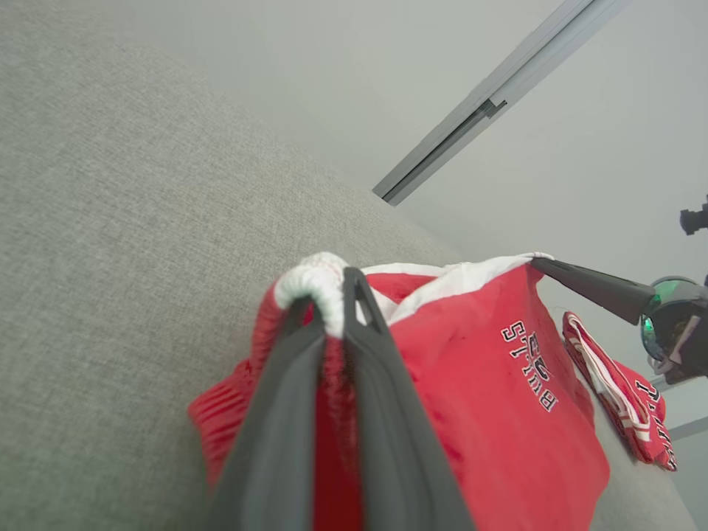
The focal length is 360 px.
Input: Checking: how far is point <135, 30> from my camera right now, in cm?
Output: 25.6 centimetres
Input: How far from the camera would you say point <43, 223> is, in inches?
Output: 5.0 inches
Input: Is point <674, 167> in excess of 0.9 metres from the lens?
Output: no
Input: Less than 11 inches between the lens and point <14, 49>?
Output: yes
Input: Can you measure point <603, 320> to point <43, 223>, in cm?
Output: 109.3 centimetres
